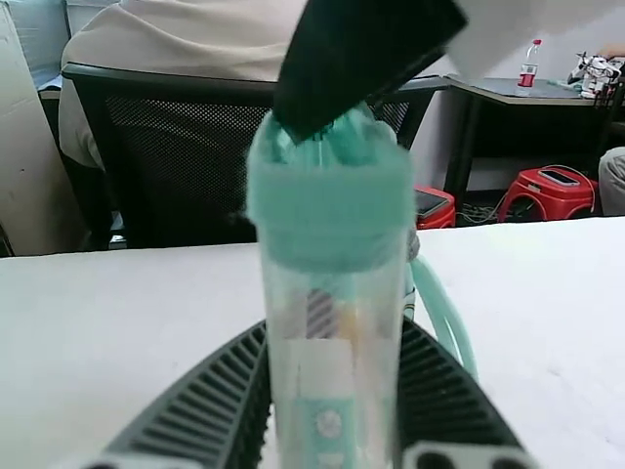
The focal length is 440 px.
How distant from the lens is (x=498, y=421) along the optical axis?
87 mm

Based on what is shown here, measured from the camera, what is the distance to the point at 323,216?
0.294 ft

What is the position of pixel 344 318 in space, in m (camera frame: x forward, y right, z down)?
(0.097, 0.009, 0.020)

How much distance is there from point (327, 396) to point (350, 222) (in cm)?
4.2

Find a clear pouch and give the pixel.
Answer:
(328, 381)

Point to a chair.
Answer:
(147,147)

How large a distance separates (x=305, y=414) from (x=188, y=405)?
28mm

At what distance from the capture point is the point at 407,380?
99 mm

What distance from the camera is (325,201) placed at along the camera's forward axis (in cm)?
8.9

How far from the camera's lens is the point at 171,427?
88 millimetres

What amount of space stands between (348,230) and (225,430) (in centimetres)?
4.6

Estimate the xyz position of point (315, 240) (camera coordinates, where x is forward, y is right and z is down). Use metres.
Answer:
(0.091, 0.003, 0.003)

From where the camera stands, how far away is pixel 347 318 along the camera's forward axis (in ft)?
0.32

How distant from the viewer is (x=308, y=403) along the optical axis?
0.10 m

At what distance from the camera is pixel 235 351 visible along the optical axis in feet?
0.37

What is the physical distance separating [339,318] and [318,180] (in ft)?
0.10
